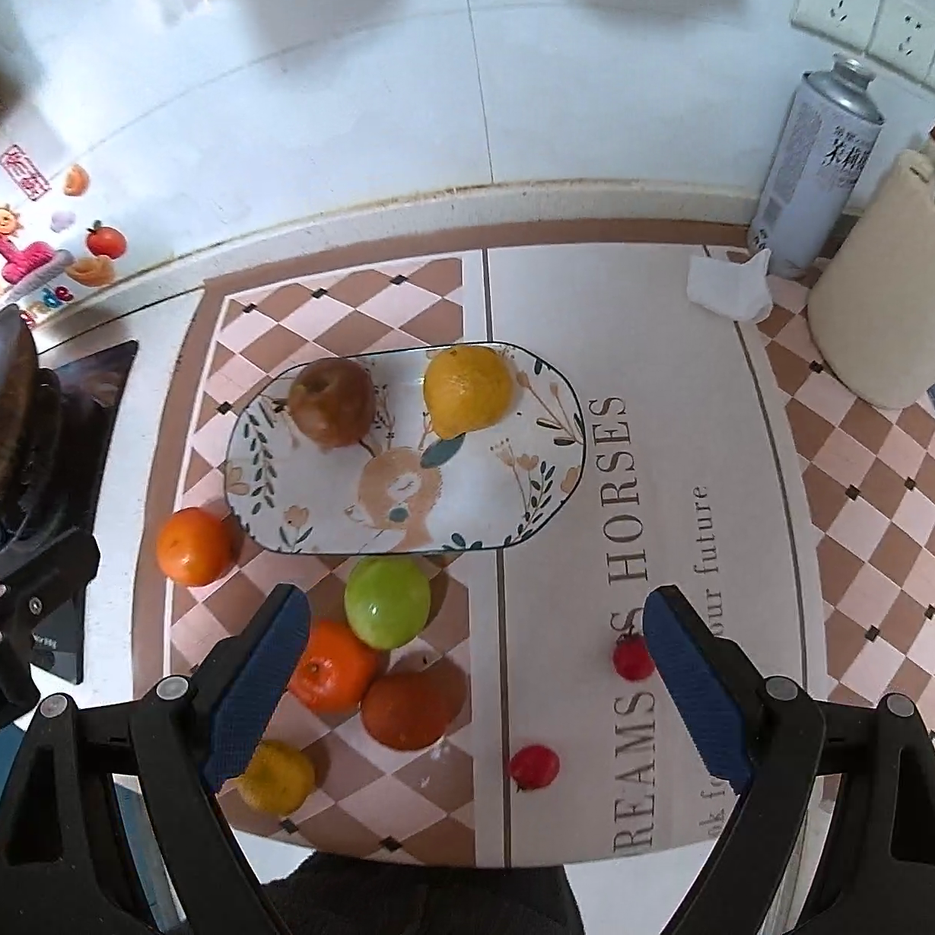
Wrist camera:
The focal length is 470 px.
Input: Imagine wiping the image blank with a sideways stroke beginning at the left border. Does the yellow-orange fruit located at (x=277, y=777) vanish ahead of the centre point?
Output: Yes
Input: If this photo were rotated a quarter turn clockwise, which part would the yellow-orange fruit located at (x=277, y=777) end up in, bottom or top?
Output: Top
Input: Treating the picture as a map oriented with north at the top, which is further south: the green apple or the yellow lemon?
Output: The green apple
